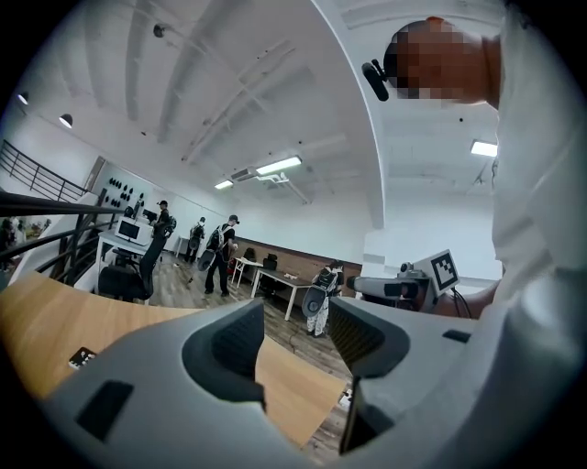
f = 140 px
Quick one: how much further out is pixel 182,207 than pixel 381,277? 6.6 feet, approximately.
